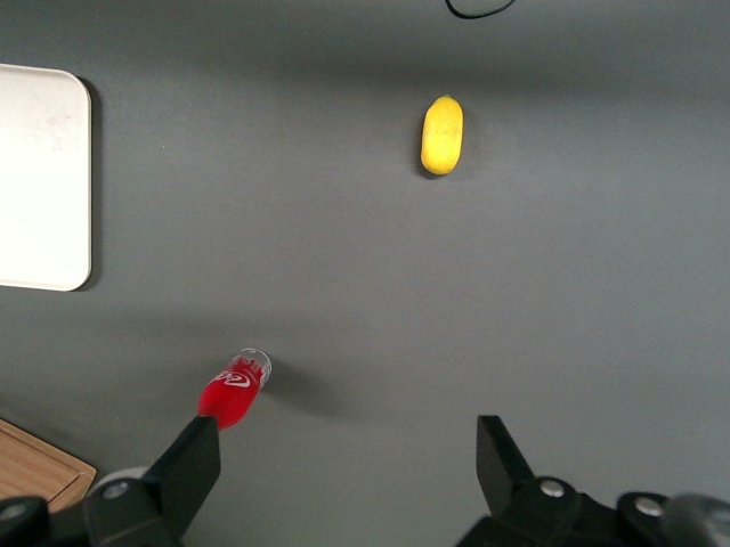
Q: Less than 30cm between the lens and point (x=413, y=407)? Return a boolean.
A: false
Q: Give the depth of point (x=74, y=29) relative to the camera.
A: Roughly 52cm.
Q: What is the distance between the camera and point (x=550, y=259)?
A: I'd say 57cm.
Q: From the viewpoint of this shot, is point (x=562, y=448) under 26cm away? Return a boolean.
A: false
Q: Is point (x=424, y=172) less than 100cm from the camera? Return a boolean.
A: true
